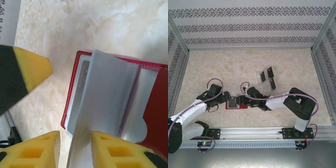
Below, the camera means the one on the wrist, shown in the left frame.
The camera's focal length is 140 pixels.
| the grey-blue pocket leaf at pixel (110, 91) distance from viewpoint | 10 cm |
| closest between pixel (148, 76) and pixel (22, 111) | pixel (148, 76) |
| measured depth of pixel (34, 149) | 7 cm |
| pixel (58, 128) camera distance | 21 cm |
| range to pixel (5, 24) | 47 cm |
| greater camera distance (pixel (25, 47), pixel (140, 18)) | pixel (25, 47) |
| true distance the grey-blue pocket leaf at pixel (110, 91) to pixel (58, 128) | 14 cm |
